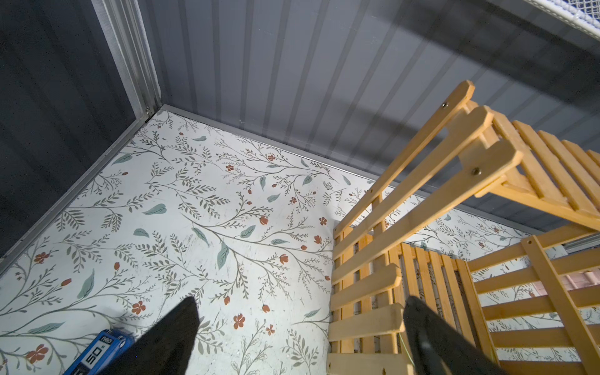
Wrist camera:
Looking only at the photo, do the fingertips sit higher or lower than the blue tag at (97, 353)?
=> The fingertips are higher in the photo.
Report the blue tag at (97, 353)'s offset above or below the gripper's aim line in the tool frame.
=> You need 151mm down.
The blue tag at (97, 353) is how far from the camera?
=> Close to 214mm.
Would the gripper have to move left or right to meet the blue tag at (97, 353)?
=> Left, no doubt.
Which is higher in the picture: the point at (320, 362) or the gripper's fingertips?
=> In the picture, the gripper's fingertips appear higher than the point at (320, 362).
